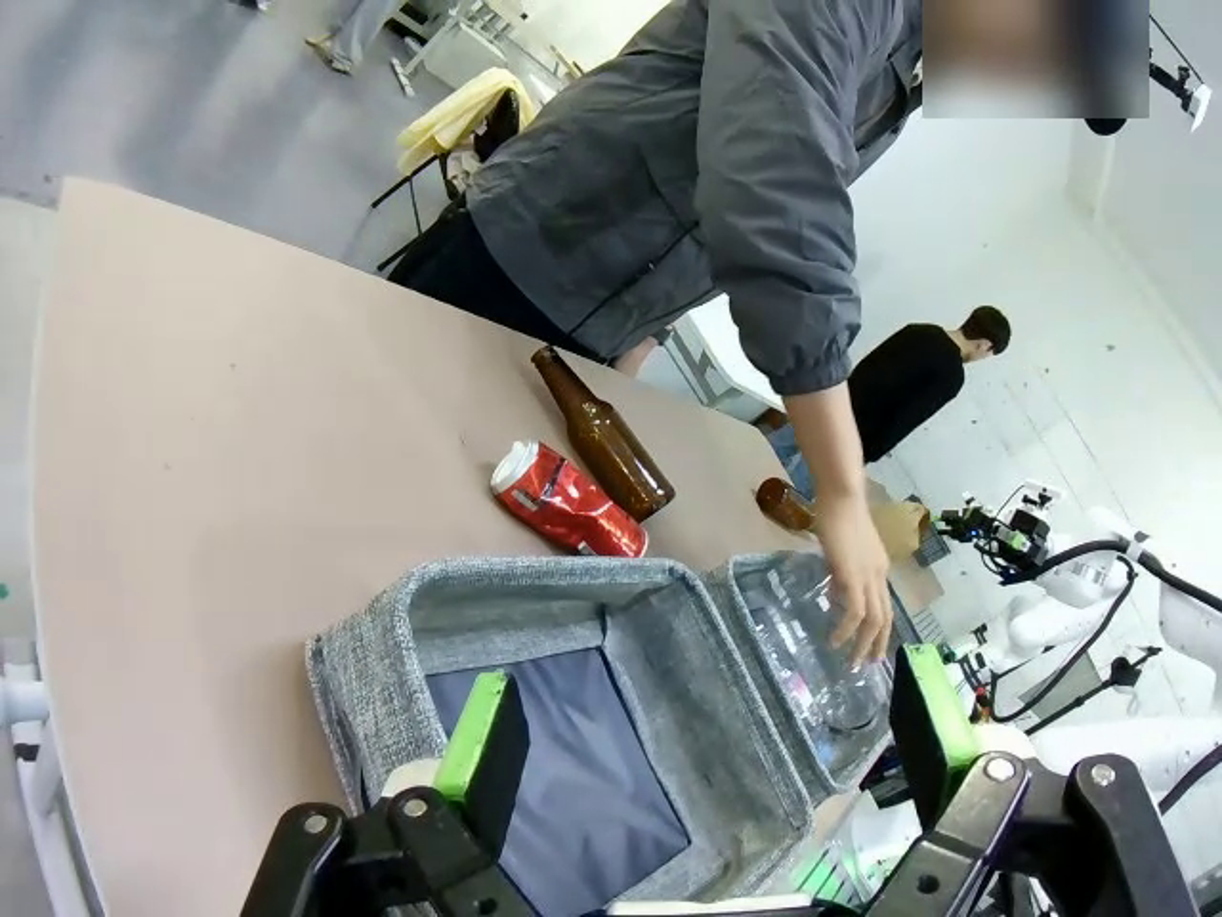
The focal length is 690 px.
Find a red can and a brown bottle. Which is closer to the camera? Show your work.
Red can: at (541, 486), depth ≈ 49.9 cm
Brown bottle: at (604, 440), depth ≈ 62.7 cm
Depths: 49.9 < 62.7
Closer to the camera: red can
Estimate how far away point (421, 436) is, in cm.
48.0
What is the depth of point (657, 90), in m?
0.634
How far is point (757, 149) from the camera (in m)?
0.516
